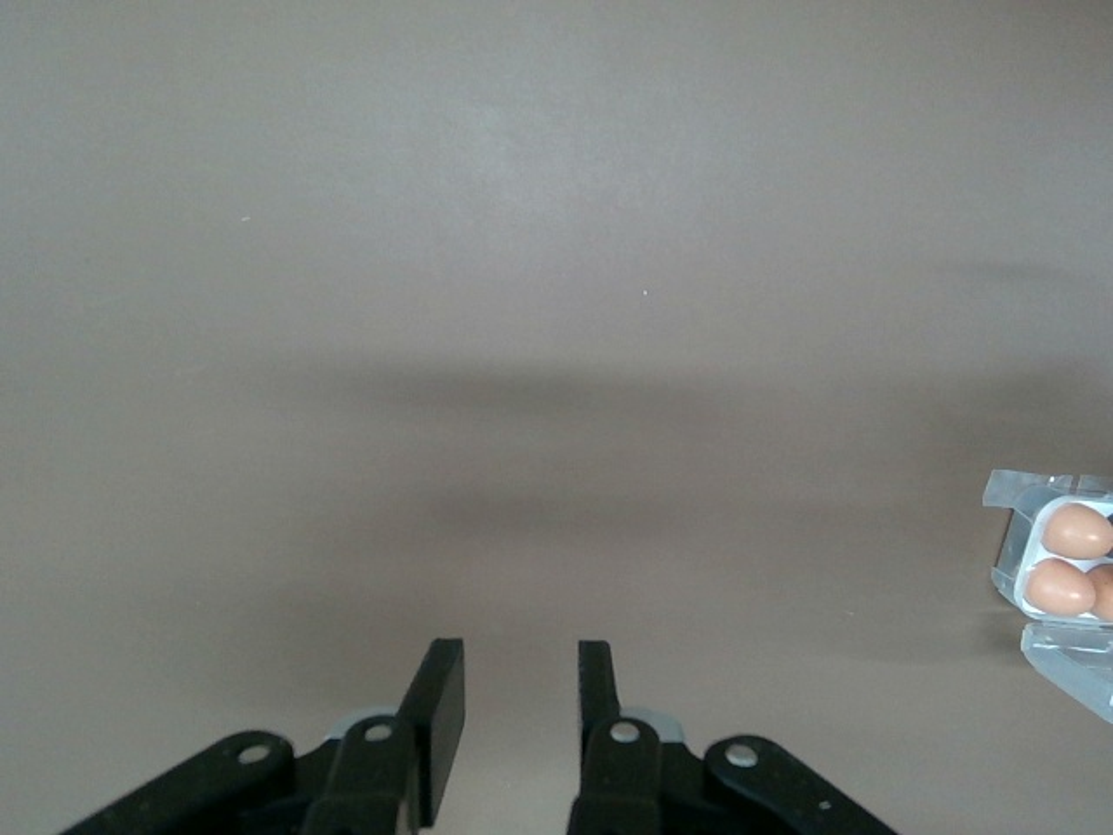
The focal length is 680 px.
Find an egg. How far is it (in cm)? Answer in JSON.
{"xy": [1075, 534], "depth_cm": 49.4}
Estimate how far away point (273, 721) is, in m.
0.540
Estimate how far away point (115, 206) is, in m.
0.437
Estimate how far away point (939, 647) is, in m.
0.556
